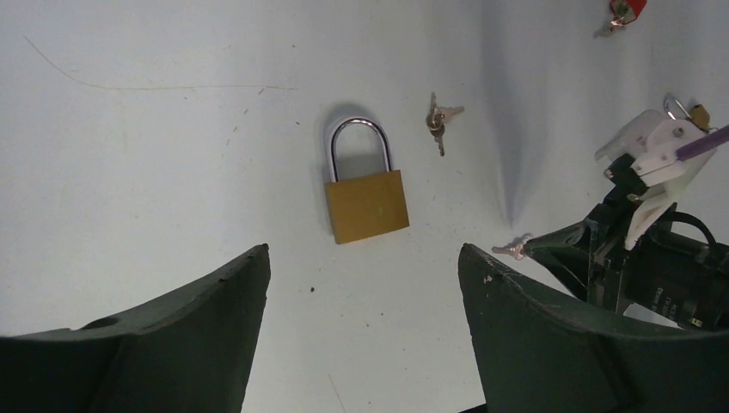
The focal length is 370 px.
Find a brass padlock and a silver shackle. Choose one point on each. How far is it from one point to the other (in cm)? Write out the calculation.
Brass padlock: at (368, 208), depth: about 30.1 cm
Silver shackle: at (352, 120), depth: about 30.6 cm
Gap across the image: about 7.3 cm
Depth gap = 30.6 - 30.1 = 0.5 cm
Total distance = sqrt(gap across the image^2 + depth gap^2) = sqrt(7.3^2 + 0.5^2) = 7.3 cm
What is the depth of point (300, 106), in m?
0.291
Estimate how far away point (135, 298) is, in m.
0.252
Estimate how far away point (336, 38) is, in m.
0.299
